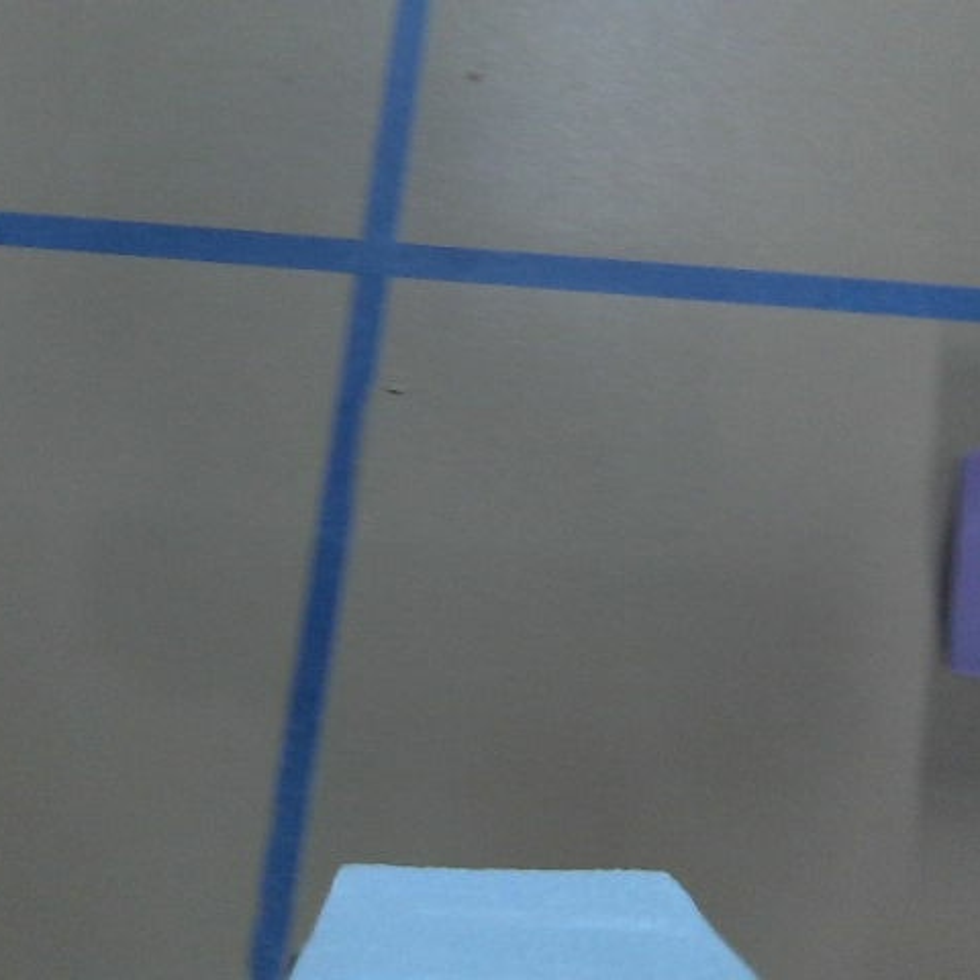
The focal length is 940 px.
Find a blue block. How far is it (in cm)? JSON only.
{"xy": [395, 923], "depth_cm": 13.1}
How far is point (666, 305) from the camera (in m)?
0.264
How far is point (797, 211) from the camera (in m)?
0.266
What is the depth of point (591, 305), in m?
0.264
